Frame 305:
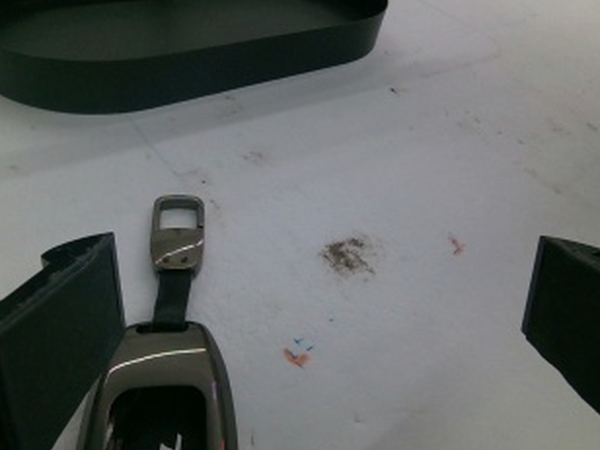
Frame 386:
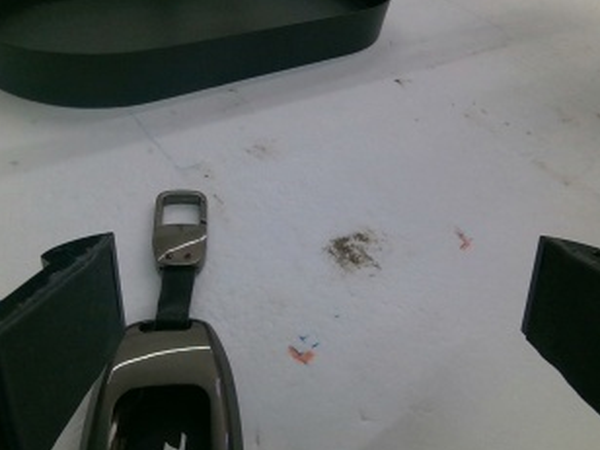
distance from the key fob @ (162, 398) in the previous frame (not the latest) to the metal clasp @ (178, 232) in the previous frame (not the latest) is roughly 7.0 cm
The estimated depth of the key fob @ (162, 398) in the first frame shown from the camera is 11.9 cm.
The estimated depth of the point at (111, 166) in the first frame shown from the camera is 19.9 cm.
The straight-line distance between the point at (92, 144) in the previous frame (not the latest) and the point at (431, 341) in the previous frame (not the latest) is 18.2 cm.
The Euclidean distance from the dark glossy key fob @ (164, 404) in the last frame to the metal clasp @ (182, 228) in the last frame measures 7.0 cm.
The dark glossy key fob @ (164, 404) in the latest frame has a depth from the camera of 11.8 cm.
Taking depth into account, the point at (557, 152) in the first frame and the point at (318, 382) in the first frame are 23.3 cm apart.
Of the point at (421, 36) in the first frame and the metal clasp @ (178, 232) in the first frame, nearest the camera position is the metal clasp @ (178, 232) in the first frame.
